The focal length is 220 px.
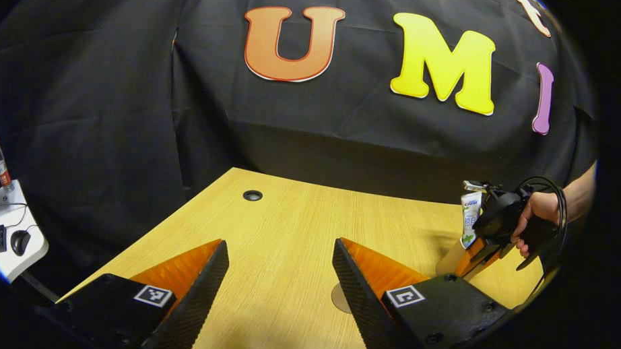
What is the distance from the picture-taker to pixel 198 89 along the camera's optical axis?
22.26 inches

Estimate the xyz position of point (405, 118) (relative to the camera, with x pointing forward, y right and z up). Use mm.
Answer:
(552, 273, 172)

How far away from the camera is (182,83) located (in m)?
0.54

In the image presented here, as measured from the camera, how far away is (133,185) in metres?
0.53

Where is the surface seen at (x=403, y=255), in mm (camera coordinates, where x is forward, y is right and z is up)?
(425, 212, -208)

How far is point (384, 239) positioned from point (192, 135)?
2.270ft

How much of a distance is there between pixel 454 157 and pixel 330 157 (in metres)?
0.40

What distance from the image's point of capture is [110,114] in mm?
387

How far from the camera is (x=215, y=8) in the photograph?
1.450ft

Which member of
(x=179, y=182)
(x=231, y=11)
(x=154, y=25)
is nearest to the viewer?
(x=154, y=25)

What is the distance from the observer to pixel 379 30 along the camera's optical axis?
1.519 ft

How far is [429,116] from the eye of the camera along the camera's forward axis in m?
0.54

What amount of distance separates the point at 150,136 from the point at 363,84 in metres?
0.67

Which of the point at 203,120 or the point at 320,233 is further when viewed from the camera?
the point at 203,120

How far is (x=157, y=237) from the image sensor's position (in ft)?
1.10

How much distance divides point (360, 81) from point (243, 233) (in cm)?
52.6

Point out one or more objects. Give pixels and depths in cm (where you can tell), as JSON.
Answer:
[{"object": "light wooden desk", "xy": [274, 288], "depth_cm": 31.1}, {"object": "white side table", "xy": [8, 234]}, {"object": "toothpaste", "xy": [469, 217]}, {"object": "cup", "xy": [451, 259], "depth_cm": 33.8}]
